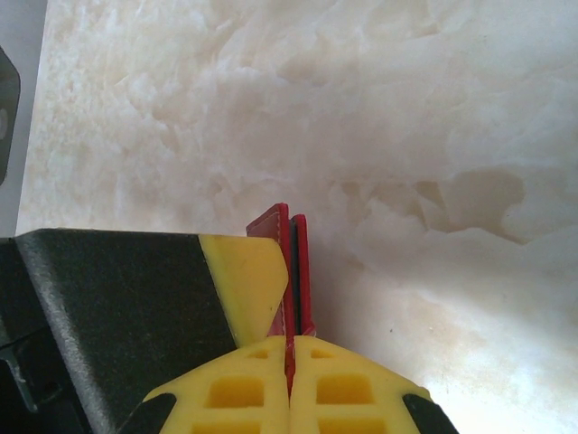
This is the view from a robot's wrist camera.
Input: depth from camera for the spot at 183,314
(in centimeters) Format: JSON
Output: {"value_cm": 8.0}
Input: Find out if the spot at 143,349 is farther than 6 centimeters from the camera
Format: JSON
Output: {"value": true}
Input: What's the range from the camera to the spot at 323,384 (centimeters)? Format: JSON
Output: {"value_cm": 7.0}
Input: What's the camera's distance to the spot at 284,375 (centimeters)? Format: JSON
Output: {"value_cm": 7.0}
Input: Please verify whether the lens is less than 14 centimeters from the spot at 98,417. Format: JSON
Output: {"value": true}
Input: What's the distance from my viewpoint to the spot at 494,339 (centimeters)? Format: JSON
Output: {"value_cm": 13.3}
